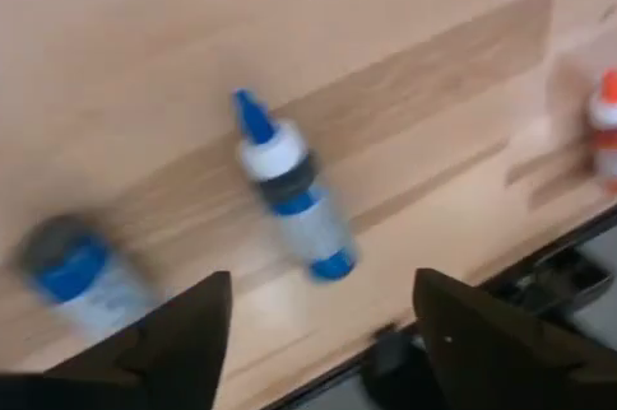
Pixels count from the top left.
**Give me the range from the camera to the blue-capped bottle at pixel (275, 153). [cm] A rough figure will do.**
18cm

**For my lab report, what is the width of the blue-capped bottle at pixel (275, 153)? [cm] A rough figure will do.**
3cm

